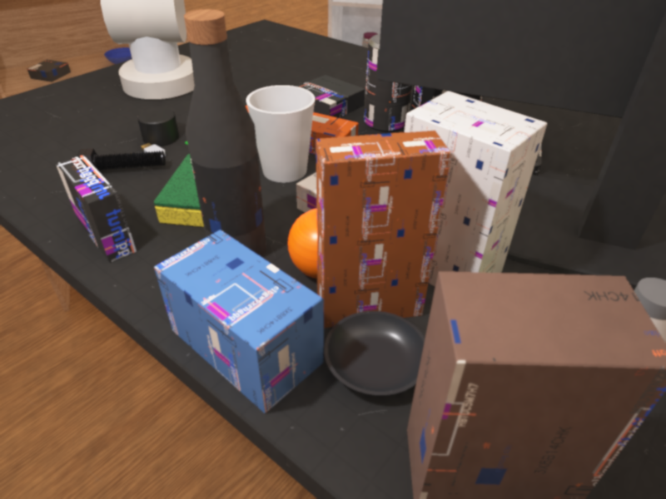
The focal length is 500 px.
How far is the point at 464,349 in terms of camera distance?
0.23 metres

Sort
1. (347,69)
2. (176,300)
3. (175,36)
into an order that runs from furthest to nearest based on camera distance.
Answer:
(347,69) > (175,36) > (176,300)

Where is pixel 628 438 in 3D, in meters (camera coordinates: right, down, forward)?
(0.152, 0.098, 0.259)

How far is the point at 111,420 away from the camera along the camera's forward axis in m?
1.28

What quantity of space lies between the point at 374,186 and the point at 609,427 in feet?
0.67

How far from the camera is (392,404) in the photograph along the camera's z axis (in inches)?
15.26

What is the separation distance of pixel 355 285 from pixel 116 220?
24.8 centimetres

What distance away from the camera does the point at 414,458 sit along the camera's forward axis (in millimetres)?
334

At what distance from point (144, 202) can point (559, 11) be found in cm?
47.2

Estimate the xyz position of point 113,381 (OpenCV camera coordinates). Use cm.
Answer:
(-59.8, 36.0, 137.0)

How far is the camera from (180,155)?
67.8 centimetres

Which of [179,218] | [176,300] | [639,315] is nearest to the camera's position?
[639,315]

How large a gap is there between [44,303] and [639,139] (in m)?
1.67

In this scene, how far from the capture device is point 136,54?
2.599 feet

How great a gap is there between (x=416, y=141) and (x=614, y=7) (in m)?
0.23

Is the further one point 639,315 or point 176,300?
point 176,300

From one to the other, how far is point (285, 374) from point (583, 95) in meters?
0.38

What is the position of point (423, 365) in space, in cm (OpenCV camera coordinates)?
(5.5, 7.1, 30.8)

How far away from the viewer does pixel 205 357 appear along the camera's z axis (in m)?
0.41

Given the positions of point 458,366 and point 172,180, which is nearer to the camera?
point 458,366

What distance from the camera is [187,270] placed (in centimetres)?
38.9

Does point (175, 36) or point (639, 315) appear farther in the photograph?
point (175, 36)

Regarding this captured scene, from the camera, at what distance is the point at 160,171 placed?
64.5cm
